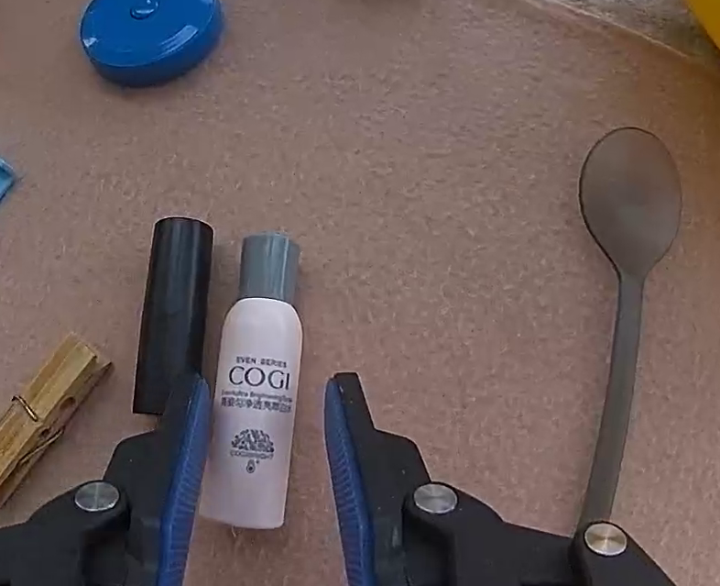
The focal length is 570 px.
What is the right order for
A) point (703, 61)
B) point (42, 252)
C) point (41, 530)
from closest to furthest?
point (41, 530), point (42, 252), point (703, 61)

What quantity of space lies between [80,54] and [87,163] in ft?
0.158

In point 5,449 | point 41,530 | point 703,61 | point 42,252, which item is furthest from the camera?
point 703,61

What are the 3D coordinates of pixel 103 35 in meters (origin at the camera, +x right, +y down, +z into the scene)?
(-0.082, -0.085, 0.158)

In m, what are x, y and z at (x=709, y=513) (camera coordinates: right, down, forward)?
(0.106, 0.066, 0.136)

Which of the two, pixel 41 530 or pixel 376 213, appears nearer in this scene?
pixel 41 530

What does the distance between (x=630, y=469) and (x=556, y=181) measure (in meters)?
0.086

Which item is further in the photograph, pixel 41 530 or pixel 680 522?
pixel 680 522

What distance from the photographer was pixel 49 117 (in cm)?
16.4

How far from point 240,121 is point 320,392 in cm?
8.5

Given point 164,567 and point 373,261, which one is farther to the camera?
point 373,261

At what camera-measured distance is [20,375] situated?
0.142 meters

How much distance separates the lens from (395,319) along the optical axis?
149 mm

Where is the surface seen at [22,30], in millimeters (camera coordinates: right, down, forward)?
(-129, -102, 175)

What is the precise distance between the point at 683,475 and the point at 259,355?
0.125 meters

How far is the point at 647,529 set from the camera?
0.444 feet

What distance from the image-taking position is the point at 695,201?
0.529 ft

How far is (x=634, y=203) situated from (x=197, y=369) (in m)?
0.133

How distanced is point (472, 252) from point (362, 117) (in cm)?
5.2

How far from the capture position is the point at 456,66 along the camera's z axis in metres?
0.172

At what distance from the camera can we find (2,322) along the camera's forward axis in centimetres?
14.5

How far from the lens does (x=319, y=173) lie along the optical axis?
0.160m

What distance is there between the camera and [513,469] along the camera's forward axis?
0.459 ft
